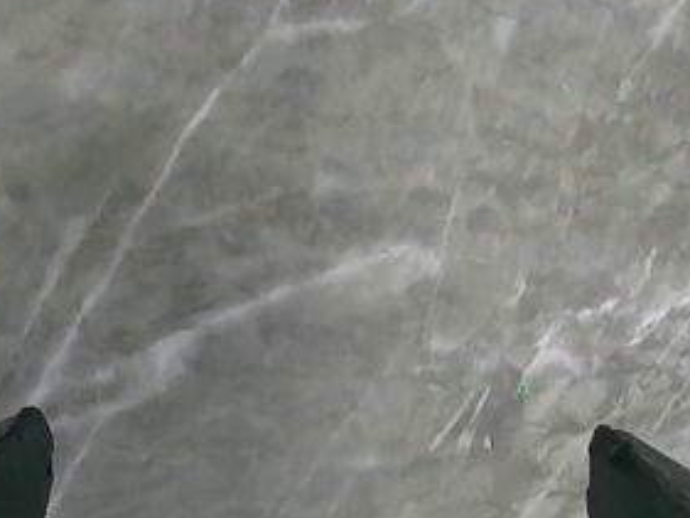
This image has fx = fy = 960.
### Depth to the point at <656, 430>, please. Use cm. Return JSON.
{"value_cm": 36.8}

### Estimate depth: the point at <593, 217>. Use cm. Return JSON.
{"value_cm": 33.2}

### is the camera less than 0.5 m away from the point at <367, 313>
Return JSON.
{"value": true}

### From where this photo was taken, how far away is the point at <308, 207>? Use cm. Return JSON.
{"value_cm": 28.2}

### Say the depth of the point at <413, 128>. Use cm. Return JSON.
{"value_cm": 29.3}

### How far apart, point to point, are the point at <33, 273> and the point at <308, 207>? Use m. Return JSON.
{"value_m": 0.079}

